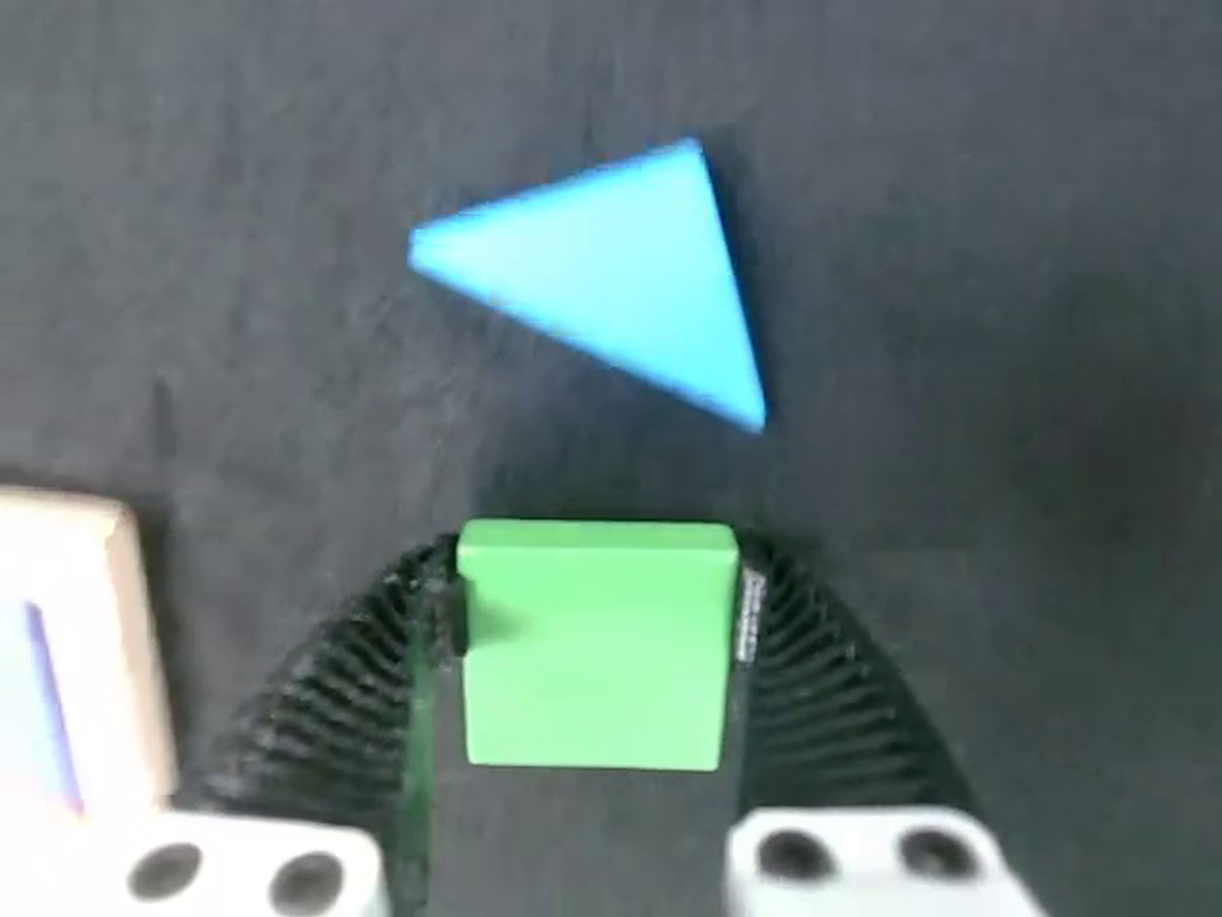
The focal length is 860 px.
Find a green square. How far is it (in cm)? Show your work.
Position in the image: (596, 660)
Edge pixels: (466, 642), (731, 648)
Apparent size = √((731 - 466)² + (648 - 642)²) = 265 px
Actual size ≈ 3.7 cm
Distance from the camera = focal length · actual size / apparent size = 860 · 3.7 / 265 = 12.0 cm
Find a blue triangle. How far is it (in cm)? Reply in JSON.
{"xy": [602, 277], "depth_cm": 10.2}
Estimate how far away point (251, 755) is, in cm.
8.6
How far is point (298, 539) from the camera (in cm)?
13.1
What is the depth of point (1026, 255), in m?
0.108
